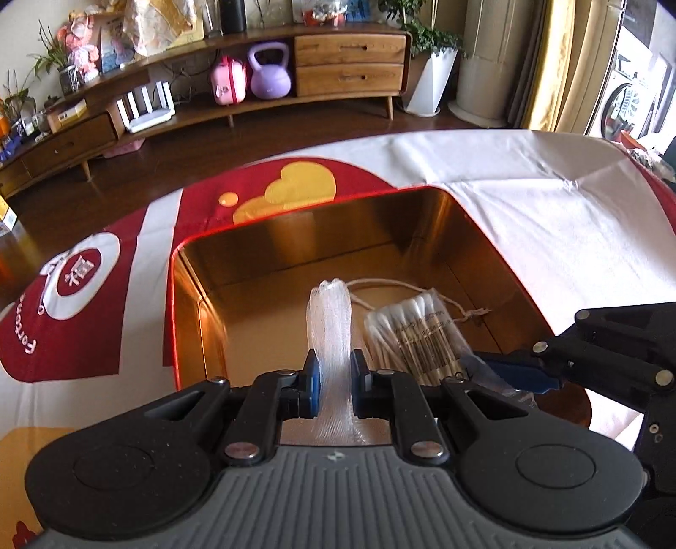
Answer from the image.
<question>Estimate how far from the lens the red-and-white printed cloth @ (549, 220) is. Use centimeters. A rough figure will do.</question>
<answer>~27 cm.</answer>
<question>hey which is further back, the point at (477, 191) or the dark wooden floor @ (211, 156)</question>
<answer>The dark wooden floor @ (211, 156).</answer>
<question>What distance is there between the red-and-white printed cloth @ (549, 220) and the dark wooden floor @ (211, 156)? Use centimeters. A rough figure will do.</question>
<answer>~128 cm.</answer>
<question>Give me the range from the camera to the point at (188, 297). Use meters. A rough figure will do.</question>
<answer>~0.17 m.</answer>
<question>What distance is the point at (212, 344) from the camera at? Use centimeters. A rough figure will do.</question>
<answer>~18 cm.</answer>
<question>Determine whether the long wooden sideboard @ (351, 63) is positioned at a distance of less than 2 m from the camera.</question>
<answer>Yes.</answer>
